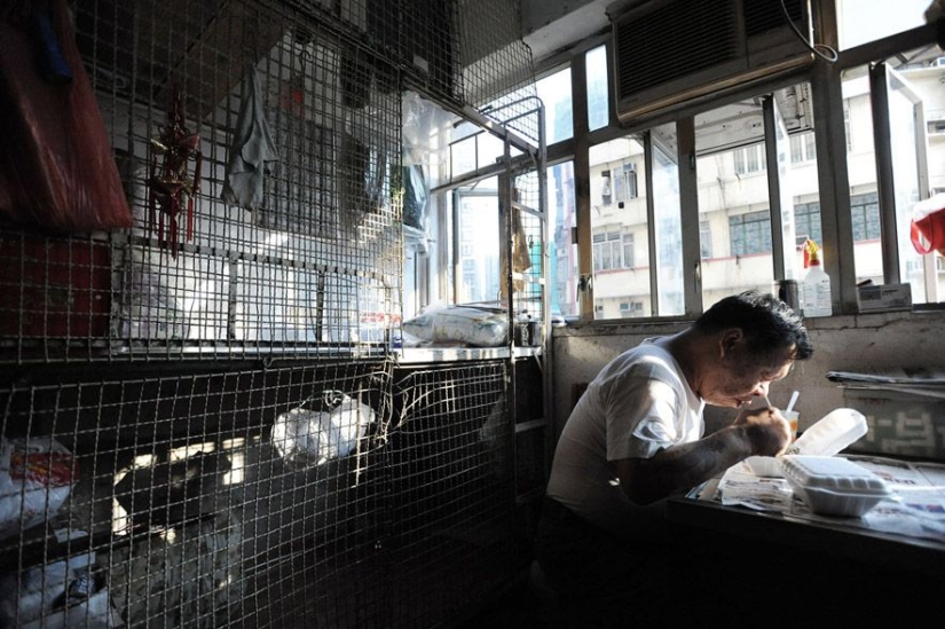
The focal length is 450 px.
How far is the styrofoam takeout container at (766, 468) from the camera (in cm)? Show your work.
Opposite edges: (744, 463), (781, 464)
Real span ≈ 10.1 cm
Span in the image = √((781 - 744)² + (464 - 463)²) = 37 px
Distance from the camera = focal length · real span / span in the image = 450 · 10.1 / 37 = 122.8 cm
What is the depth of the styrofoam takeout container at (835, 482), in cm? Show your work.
Opposite edges: (788, 482), (890, 490)
Real span ≈ 19.9 cm
Span in the image = √((890 - 788)² + (490 - 482)²) = 102 px
Distance from the camera = focal length · real span / span in the image = 450 · 19.9 / 102 = 87.8 cm
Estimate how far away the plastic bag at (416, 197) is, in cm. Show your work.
Opposite edges: (416, 164), (415, 229)
Real span ≈ 38.6 cm
Span in the image = √((416 - 415)² + (229 - 164)²) = 65 px
Distance from the camera = focal length · real span / span in the image = 450 · 38.6 / 65 = 267.2 cm
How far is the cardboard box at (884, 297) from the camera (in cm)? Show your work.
Opposite edges: (858, 299), (911, 296)
Real span ≈ 21.6 cm
Span in the image = √((911 - 858)² + (299 - 296)²) = 53 px
Distance from the camera = focal length · real span / span in the image = 450 · 21.6 / 53 = 183.4 cm
